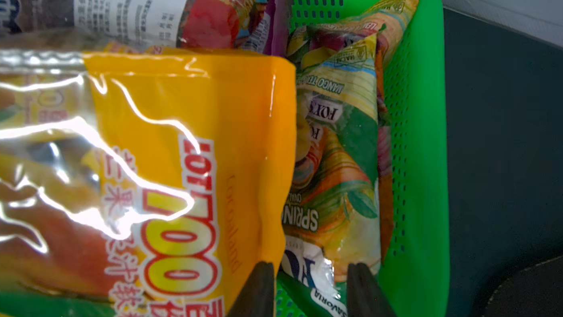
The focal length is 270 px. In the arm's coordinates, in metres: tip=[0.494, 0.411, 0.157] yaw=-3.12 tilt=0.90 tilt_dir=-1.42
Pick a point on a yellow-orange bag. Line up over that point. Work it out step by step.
Yellow-orange bag: at (178, 124)
Spot straight below the gripper: (313, 275)
Offset right in the picture ≈ -0.039 m
Offset up in the picture ≈ 0.047 m
Picture right, in the arm's axes = (cos(yaw), sin(yaw)) = (cos(-3.12), sin(-3.12)) = (-1.000, -0.022)
Picture up, in the arm's axes = (-sin(yaw), cos(yaw)) = (0.022, -1.000)
Move = offset right × picture right + offset up × picture up = -0.039 × (-1.000, -0.022) + 0.047 × (0.022, -1.000) = (0.040, -0.046) m
Goal = tip + move = (0.494, 0.411) + (0.040, -0.046) = (0.534, 0.365) m
Length of the move = √(0.040² + (-0.046)²) = 0.061 m
Lined up to begin with (within 0.02 m)? 0.061 ≥ 0.02, so no
